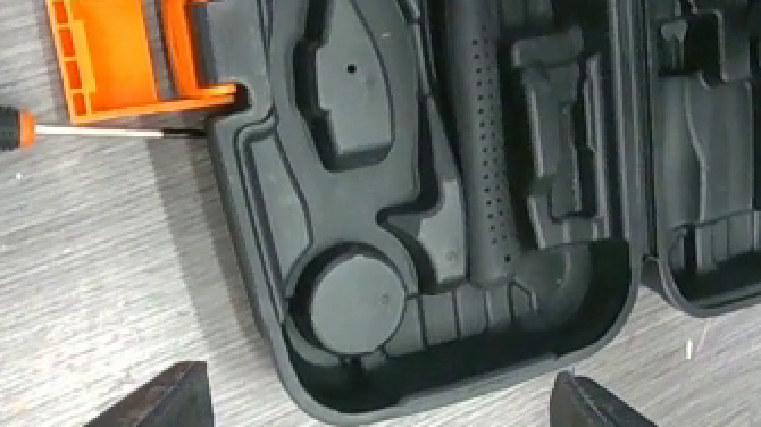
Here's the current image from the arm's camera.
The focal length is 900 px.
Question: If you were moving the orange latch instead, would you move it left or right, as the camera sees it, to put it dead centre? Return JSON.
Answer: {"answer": "right"}

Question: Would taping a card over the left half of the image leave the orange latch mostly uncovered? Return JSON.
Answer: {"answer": "no"}

